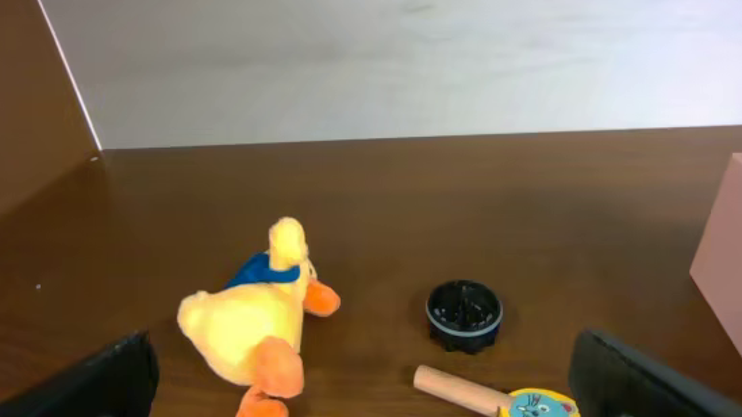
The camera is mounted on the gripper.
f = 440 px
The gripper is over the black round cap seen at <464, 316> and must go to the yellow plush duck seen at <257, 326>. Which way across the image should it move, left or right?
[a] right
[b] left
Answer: b
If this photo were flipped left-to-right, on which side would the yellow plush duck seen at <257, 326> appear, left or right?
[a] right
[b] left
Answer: a
